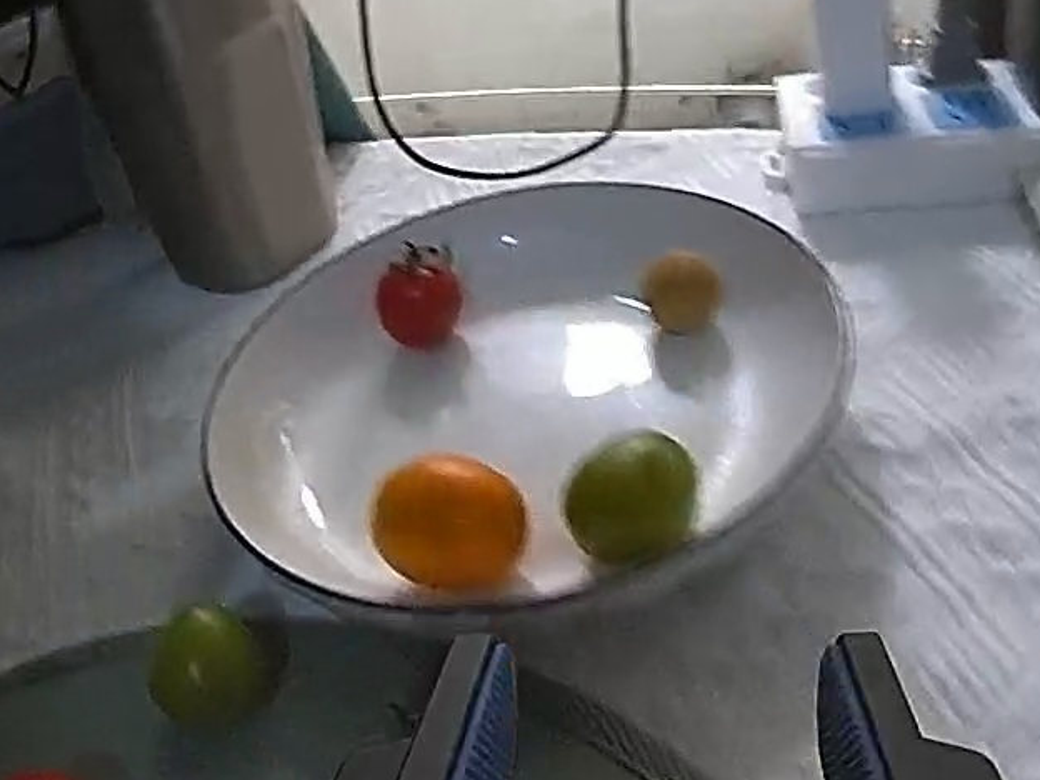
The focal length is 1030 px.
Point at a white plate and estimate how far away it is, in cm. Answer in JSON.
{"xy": [764, 270], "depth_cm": 30.1}
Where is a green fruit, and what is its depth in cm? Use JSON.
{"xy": [630, 495], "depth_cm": 22.6}
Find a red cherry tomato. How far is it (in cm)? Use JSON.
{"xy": [417, 299], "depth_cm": 30.5}
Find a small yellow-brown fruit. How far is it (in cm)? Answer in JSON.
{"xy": [684, 290], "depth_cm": 29.7}
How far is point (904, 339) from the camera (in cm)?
30.3
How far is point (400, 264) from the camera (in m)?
0.31
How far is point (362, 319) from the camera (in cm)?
31.9
